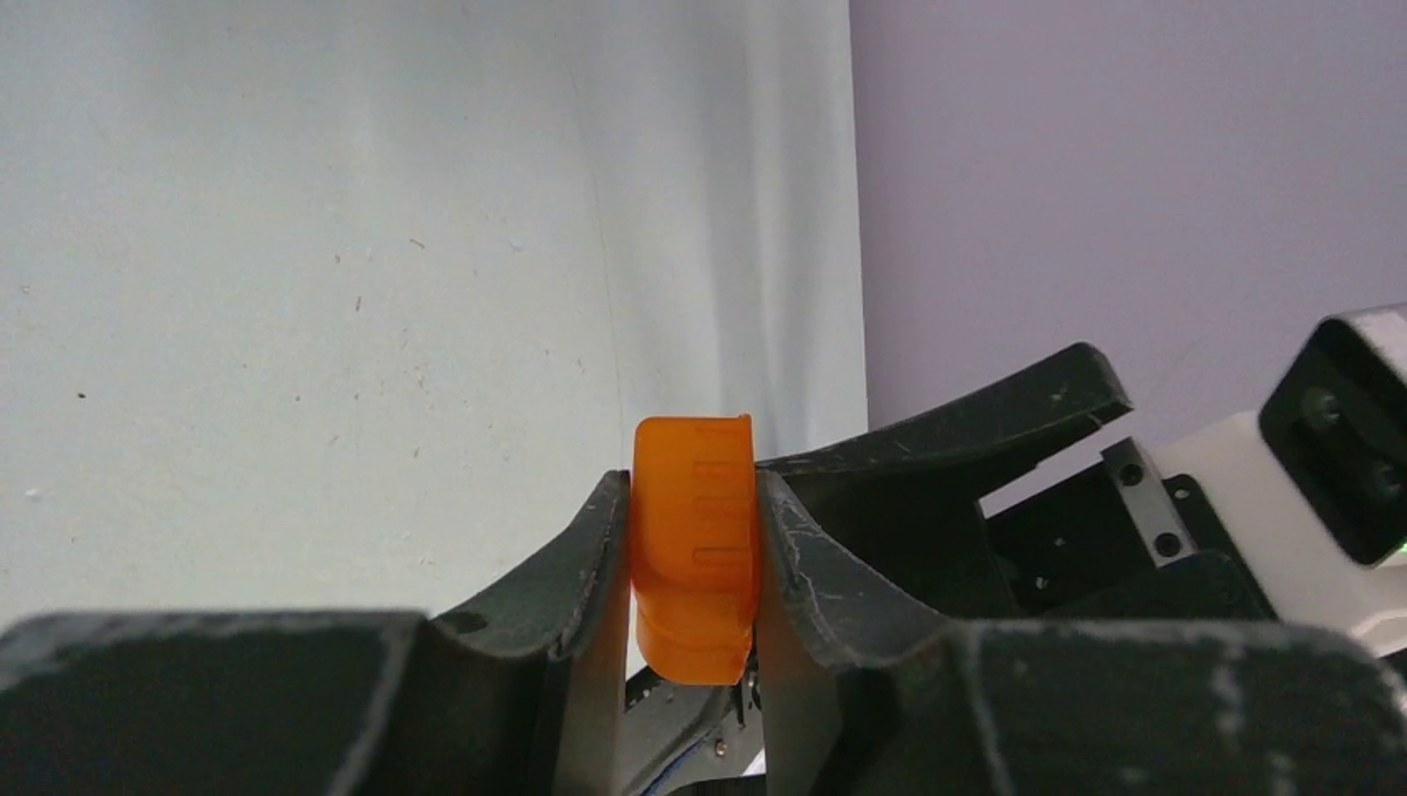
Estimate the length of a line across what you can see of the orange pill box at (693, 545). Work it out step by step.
True size ≈ 5.1 cm
Edges: (693, 418), (693, 684)
Size in the image = 684 - 418 = 266 px
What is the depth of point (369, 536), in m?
0.269
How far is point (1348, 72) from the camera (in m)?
0.597
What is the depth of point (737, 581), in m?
0.125
